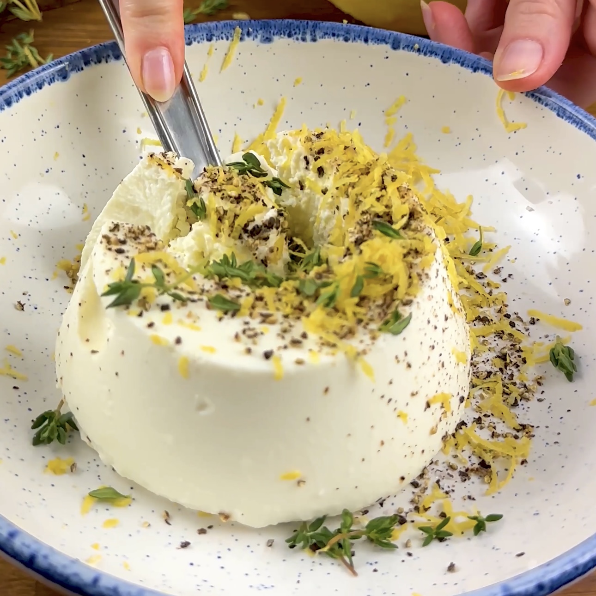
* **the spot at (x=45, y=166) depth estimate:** 32.7 cm
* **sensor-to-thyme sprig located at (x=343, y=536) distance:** 25.1 cm
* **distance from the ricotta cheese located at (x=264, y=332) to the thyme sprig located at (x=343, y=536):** 5.4 cm
